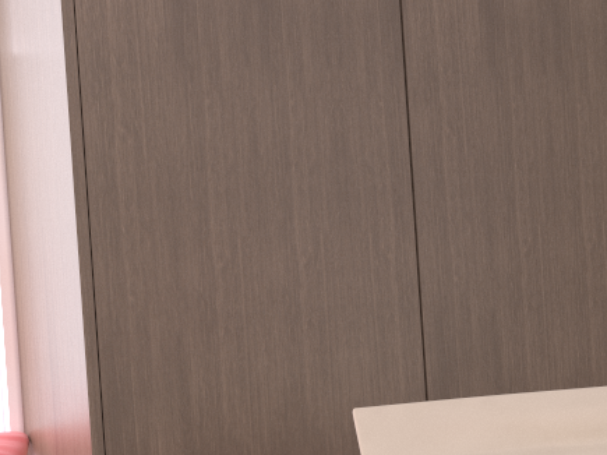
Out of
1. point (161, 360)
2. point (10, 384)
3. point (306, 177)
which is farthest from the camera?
point (10, 384)

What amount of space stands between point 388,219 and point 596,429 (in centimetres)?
86

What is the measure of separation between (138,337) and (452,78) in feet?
2.85

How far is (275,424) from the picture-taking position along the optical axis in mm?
2399

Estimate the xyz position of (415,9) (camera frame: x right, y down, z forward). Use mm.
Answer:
(234, -453, 2601)

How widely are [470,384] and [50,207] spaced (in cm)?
93

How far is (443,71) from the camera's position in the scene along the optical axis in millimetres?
2617

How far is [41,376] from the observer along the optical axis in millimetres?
2605

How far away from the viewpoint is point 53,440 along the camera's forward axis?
2528 millimetres

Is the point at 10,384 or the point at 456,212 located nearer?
the point at 456,212

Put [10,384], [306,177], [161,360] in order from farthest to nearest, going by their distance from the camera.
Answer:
[10,384], [306,177], [161,360]

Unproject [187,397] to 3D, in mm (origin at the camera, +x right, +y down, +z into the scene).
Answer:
(-218, 320, 2331)

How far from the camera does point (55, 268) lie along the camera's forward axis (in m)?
2.44

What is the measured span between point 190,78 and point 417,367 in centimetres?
74

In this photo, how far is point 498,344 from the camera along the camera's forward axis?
2.62m

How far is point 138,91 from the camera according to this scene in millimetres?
2344

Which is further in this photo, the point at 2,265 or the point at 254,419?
the point at 2,265

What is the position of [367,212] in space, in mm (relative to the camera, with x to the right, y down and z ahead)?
(131, -29, 2517)

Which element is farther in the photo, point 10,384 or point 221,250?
point 10,384

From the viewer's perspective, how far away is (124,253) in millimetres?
2306

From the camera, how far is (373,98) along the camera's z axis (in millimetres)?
2544

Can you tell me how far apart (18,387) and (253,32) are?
980 millimetres

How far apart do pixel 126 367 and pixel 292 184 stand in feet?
1.60
